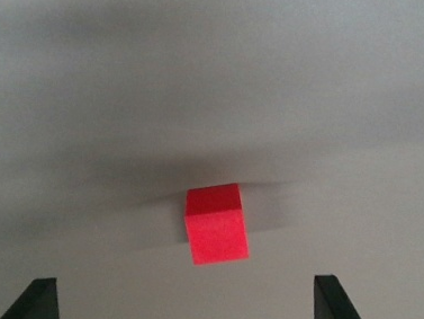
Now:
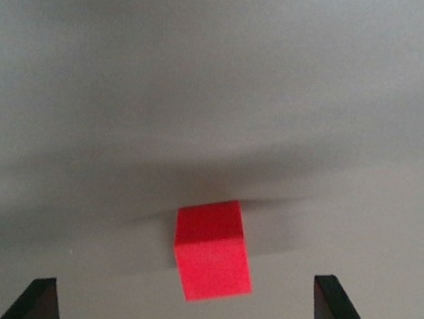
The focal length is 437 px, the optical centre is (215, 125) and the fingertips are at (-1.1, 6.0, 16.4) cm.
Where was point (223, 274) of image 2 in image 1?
[225, 240]
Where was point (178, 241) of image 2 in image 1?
[187, 214]
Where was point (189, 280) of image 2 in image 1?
[196, 245]
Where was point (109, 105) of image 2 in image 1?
[126, 106]
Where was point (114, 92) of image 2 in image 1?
[130, 96]
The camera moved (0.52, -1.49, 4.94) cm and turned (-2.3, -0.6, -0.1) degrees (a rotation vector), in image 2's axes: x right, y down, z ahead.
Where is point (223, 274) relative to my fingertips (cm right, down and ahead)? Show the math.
Same point in image 1: (225, 240)
Lens distortion: small
With the camera's turn undone = (225, 240) rotated by (2.3, 0.6, 0.1) degrees = (229, 221)
Shift in y = 221 - 274 = -53 px
Pixels from centre = 221 - 125 = 96 px
Depth = (focal length * move down - pixels from centre * move ahead) / shift = (437 * (-1.49) - 96 * 4.94) / (-53) = (-651.13 - 474.24) / (-53) = -1125.37 / (-53) = 21.2 cm
Right of the camera = (x - centre x) * depth / focal length = (223 - 215) * 21.2 / 437 = 0.4 cm
Down from the camera = (y - centre y) * depth / focal length = (274 - 125) * 21.2 / 437 = 7.2 cm
From the fingertips = (right, down, depth) - fingertips = (0.4, 7.2, 21.2) - (-1.1, 6.0, 16.4) = (1.5, 1.2, 4.8) cm
If I closed now, would that point be between the fingertips? no
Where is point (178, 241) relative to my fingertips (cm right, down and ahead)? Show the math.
Same point in image 1: (187, 214)
Lens distortion: small
With the camera's turn undone = (187, 214) rotated by (2.3, 0.6, 0.1) degrees = (192, 196)
Shift in y = 196 - 241 = -45 px
Pixels from centre = 196 - 125 = 71 px
Depth = (focal length * move down - pixels from centre * move ahead) / shift = (437 * (-1.49) - 71 * 4.94) / (-45) = (-651.13 - 350.74) / (-45) = -1001.87 / (-45) = 22.3 cm
Right of the camera = (x - centre x) * depth / focal length = (178 - 215) * 22.3 / 437 = -1.9 cm
Down from the camera = (y - centre y) * depth / focal length = (241 - 125) * 22.3 / 437 = 5.9 cm
From the fingertips = (right, down, depth) - fingertips = (-1.9, 5.9, 22.3) - (-1.1, 6.0, 16.4) = (-0.8, -0.1, 5.9) cm
If I closed now, would that point be between the fingertips? no
